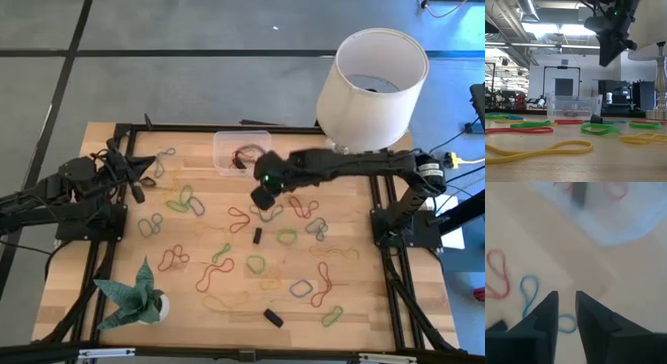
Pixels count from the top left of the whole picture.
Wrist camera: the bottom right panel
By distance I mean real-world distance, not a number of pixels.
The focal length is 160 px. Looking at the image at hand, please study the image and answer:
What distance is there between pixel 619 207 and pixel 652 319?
0.19 m

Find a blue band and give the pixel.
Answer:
[529, 291]

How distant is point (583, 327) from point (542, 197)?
24.4 cm

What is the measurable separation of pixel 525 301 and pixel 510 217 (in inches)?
5.50

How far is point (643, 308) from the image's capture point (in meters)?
0.28

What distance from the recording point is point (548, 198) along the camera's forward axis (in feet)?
0.88

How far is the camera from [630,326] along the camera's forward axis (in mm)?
66

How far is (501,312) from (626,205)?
26.6 centimetres

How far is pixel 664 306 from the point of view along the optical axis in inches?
11.13

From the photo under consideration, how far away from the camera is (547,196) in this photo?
27.0cm

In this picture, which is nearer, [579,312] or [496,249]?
[579,312]

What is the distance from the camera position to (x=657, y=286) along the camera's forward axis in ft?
0.93

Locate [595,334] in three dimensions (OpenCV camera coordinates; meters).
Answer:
(0.008, 0.027, 0.075)

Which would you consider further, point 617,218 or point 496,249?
point 617,218

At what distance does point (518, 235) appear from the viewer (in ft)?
0.84

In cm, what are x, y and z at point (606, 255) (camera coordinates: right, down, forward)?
(4.7, -2.8, 27.6)

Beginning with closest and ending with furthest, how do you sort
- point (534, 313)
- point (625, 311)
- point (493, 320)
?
point (534, 313), point (493, 320), point (625, 311)

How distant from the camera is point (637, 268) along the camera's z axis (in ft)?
0.93
